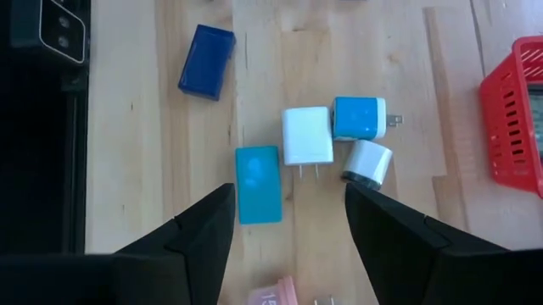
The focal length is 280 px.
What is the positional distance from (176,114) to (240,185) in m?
0.091

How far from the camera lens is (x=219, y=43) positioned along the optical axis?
244mm

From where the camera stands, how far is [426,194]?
23.4 cm

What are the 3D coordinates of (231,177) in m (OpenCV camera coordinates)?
(-0.034, 0.024, 0.246)

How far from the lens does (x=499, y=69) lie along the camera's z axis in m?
0.209

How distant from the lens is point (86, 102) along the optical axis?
259 mm

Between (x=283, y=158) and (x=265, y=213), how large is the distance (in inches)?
1.83

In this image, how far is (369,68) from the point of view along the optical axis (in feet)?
0.819

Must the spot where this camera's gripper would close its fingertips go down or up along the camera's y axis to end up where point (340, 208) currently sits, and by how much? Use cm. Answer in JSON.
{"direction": "down", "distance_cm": 3.2}

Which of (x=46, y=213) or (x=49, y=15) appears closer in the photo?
(x=49, y=15)

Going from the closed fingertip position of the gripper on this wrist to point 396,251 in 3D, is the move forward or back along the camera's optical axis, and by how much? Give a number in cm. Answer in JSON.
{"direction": "back", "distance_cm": 3.7}

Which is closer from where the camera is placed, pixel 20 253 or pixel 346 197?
pixel 346 197

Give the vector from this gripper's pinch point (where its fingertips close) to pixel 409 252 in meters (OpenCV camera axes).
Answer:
(0.024, 0.006, -0.042)

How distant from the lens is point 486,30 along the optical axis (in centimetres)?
24.7

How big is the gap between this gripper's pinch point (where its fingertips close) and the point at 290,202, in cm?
13.4

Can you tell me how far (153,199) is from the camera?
0.247 metres

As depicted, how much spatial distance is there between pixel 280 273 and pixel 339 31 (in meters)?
0.222

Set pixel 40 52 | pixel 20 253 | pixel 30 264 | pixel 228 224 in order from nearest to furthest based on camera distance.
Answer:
pixel 30 264, pixel 228 224, pixel 40 52, pixel 20 253

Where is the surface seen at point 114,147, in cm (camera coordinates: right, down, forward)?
(-14.4, -0.2, 25.4)

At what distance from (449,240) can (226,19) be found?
26.0 centimetres

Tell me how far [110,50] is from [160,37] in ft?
0.165

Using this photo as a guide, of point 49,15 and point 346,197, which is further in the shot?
point 49,15

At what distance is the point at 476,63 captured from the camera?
0.802 feet

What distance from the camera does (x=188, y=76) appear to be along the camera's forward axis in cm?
24.1

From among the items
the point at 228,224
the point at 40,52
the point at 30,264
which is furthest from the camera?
the point at 40,52

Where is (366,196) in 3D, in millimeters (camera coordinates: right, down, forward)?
(31, 15, 90)

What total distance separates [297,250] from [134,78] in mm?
217
